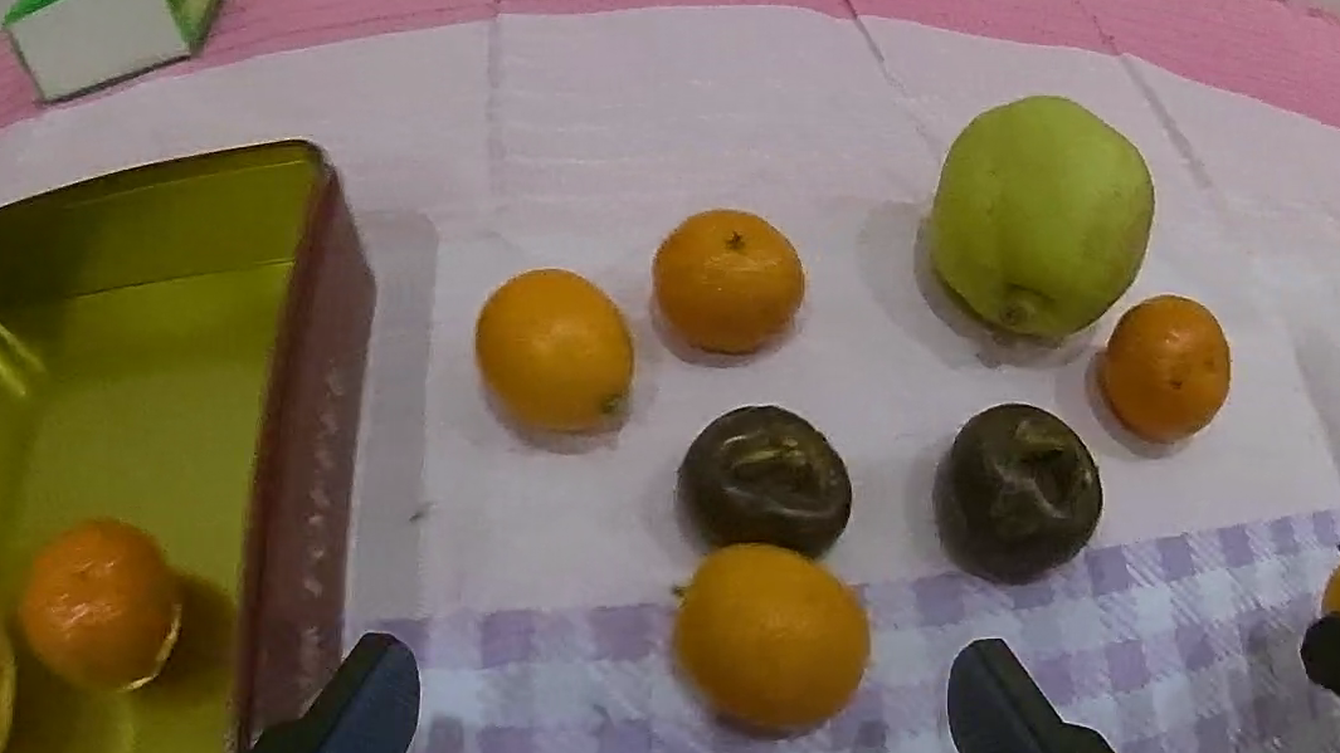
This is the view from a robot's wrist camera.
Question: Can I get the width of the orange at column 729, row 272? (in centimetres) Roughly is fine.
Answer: 4 centimeters.

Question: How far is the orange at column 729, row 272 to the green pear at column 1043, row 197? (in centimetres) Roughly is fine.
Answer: 8 centimeters.

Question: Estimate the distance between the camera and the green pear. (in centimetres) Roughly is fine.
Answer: 18 centimeters.

